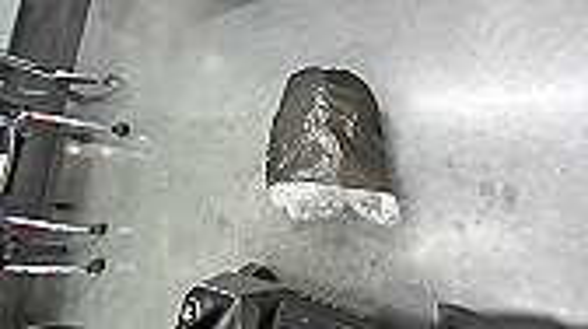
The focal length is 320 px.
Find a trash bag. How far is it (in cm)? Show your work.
Location: (327, 173)
Endpoints: (332, 71), (332, 215)
Apparent size = 215 - 71 = 144 px
Real size: about 32.1 cm
Depth = focal length * real size / apparent size = 320 * 32.1 / 144 = 71.3 cm
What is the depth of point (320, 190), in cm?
66.0
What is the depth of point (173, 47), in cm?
152.5
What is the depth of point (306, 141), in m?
0.675
